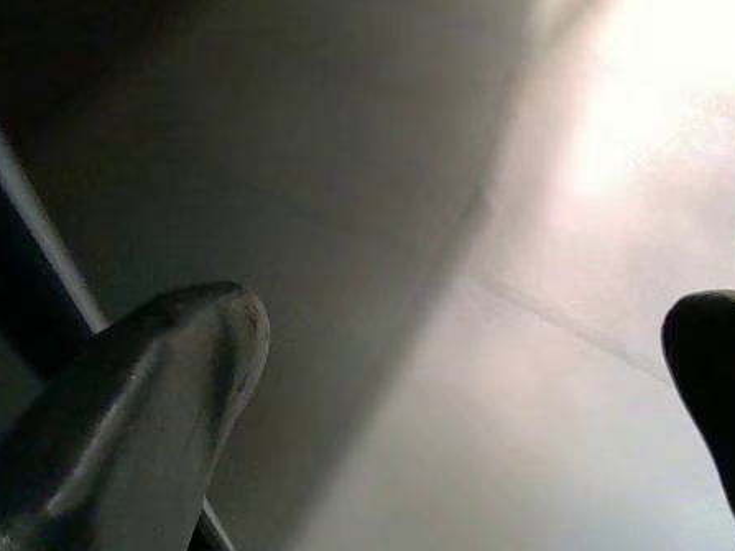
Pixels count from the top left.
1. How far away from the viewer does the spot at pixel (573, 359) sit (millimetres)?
817 mm
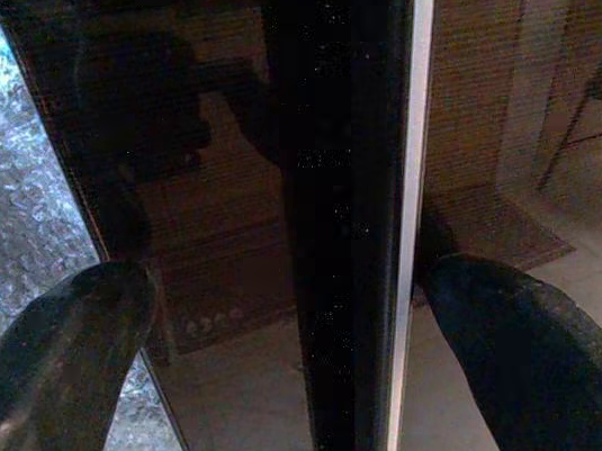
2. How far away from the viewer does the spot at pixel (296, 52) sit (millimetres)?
85 mm
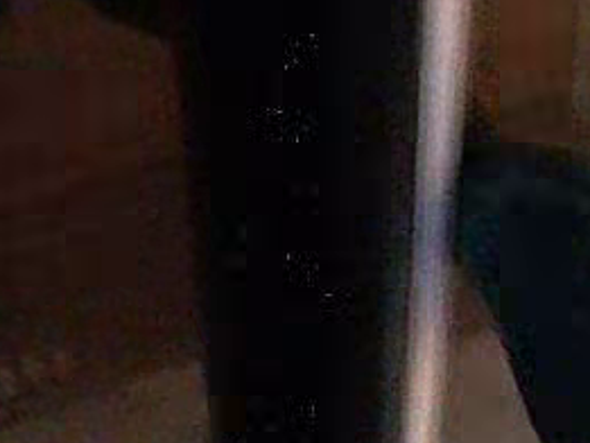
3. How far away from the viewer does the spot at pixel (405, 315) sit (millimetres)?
106 mm
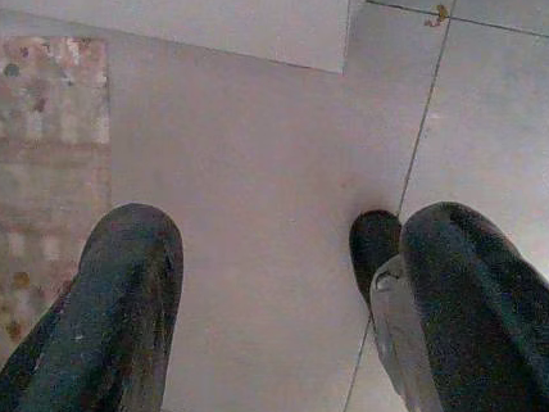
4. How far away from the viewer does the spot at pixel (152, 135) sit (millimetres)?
649 mm
